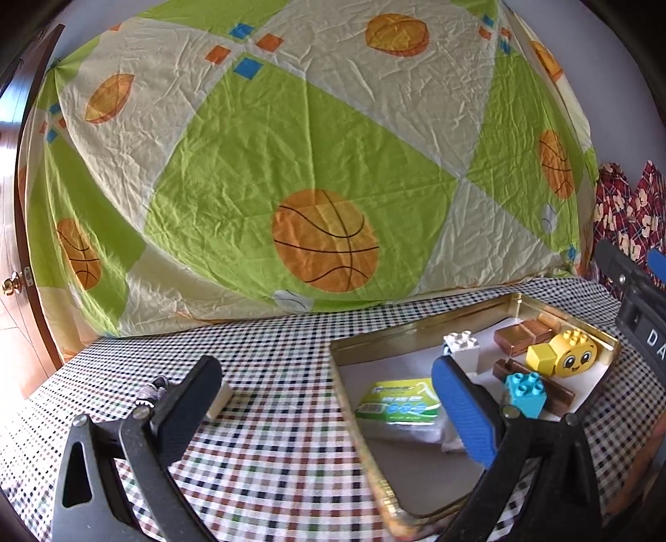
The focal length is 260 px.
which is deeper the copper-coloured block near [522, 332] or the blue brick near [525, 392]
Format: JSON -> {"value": "copper-coloured block"}
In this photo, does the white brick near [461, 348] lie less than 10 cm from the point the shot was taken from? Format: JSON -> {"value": false}
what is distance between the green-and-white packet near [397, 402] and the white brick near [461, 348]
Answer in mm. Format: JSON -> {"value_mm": 98}
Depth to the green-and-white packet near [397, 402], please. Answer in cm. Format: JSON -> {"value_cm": 17.0}
